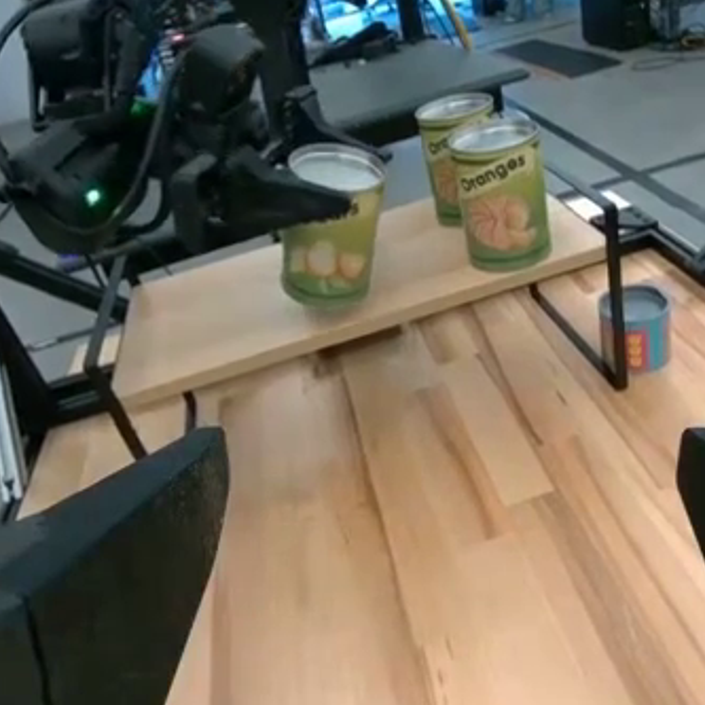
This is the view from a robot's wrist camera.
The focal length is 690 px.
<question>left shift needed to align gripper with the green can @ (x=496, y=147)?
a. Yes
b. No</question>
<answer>b</answer>
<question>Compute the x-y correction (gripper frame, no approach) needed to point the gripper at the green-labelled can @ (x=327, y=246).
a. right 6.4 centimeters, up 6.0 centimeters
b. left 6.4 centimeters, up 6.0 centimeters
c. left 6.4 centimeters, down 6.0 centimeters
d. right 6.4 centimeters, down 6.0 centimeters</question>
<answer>c</answer>
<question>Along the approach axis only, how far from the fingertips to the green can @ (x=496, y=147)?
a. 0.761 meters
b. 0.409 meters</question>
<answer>b</answer>
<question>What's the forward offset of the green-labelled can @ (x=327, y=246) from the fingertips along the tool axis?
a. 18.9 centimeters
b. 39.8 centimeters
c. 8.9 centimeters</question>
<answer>b</answer>
